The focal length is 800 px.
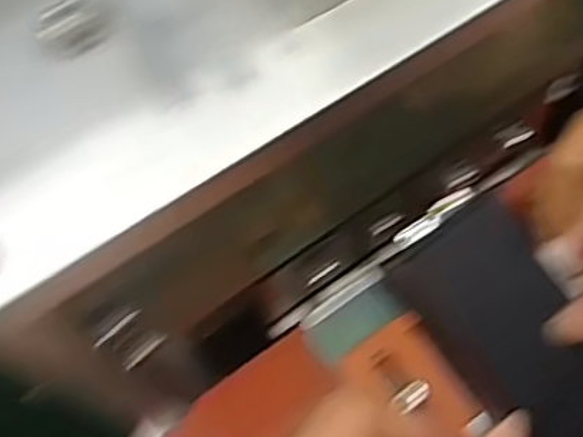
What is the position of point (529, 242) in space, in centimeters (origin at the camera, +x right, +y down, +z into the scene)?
(8.0, 0.8, 26.0)

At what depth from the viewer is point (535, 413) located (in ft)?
0.849

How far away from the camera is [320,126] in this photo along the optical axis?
0.168 meters

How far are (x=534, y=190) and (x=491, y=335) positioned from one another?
0.170ft

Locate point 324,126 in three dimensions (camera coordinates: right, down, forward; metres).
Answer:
(0.007, -0.019, 0.169)

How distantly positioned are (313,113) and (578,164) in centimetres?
11.9

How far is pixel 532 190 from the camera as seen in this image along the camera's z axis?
10.00 inches

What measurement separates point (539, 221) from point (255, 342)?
0.343 feet

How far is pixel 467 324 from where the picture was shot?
26.8cm

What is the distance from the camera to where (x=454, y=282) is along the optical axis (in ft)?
0.880

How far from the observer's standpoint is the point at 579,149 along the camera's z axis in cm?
24.5

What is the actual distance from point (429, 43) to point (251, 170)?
0.048 m

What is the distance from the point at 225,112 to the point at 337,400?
9.2cm

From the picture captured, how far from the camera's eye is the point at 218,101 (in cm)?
16.6

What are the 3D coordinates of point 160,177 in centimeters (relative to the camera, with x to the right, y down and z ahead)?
(-2.5, -0.8, 16.5)

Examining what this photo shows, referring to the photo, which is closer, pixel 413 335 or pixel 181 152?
pixel 181 152

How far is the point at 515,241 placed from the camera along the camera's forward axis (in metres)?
0.260

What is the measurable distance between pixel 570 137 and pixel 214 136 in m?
0.133

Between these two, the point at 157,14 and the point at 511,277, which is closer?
the point at 157,14

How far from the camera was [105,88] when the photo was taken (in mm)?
170
